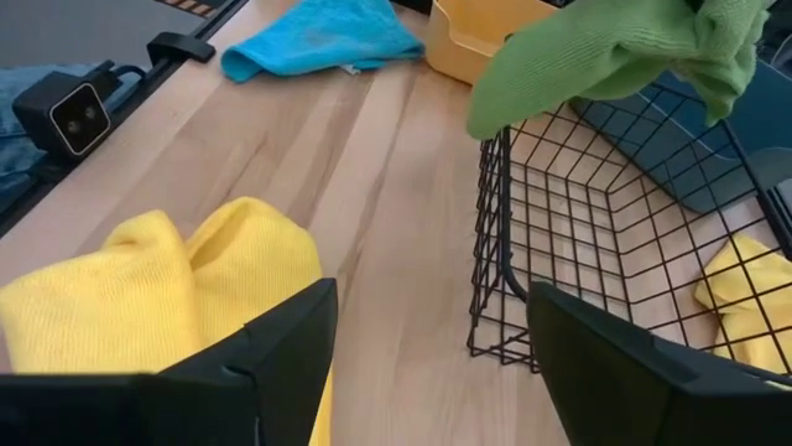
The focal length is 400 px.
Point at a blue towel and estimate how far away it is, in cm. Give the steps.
Pixel: (331, 32)
Endpoints: (241, 44), (403, 28)
Size in the image = √((403 - 241)² + (44 - 28)²) = 163 px
True size ≈ 19.6 cm
Depth = focal length × true size / size in the image = 400 × 19.6 / 163 = 48.1 cm
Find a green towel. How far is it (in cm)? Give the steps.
Pixel: (600, 48)
Endpoints: (484, 72), (755, 55)
Size in the image = √((755 - 484)² + (72 - 55)²) = 272 px
True size ≈ 14.6 cm
Depth = focal length × true size / size in the image = 400 × 14.6 / 272 = 21.5 cm
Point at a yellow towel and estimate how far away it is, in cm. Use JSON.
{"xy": [119, 310], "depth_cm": 21.2}
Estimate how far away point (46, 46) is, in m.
1.411
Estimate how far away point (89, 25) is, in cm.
152.4
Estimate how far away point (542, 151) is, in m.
0.465
